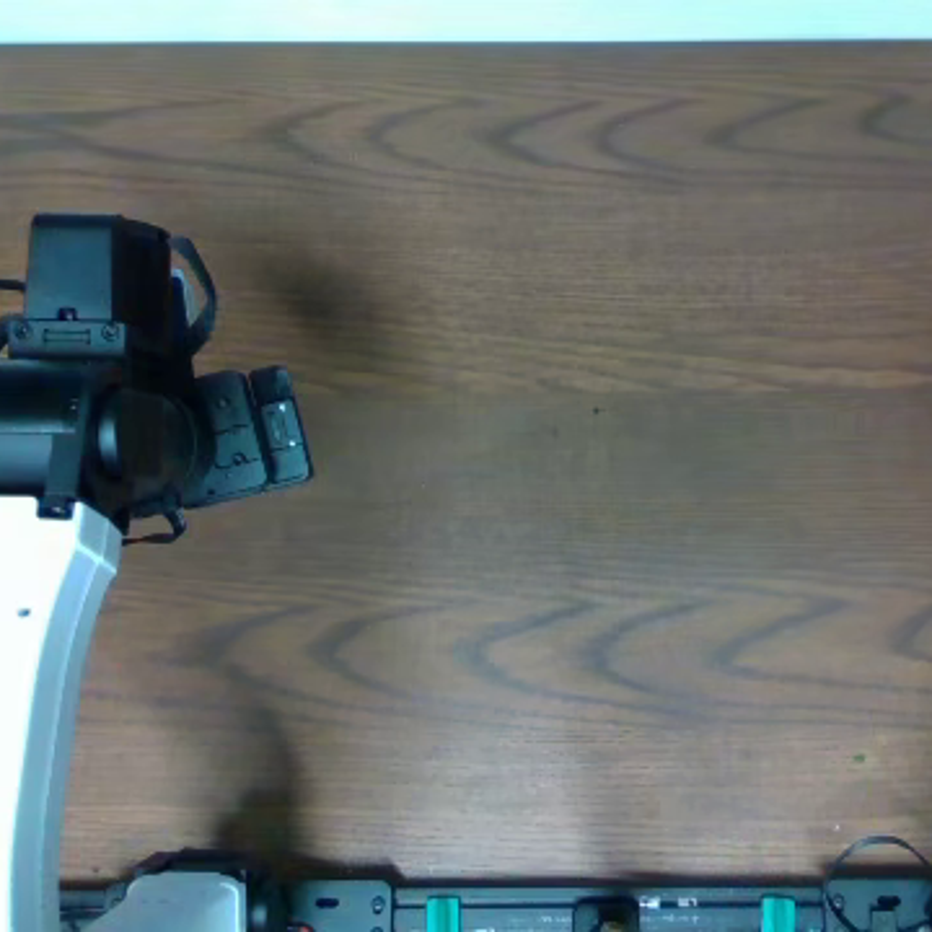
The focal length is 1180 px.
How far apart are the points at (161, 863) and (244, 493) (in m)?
0.239
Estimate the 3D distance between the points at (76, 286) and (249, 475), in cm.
15.3
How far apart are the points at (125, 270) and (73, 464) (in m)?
0.123
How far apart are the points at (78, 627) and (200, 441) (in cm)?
16.6
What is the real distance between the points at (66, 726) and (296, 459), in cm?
22.9
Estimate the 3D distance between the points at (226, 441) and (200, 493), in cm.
3.1
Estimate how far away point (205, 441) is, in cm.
61.3
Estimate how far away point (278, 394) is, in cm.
65.6
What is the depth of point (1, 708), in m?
0.413
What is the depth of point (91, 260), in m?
0.508
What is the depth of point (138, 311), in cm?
53.2
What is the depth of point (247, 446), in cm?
62.9
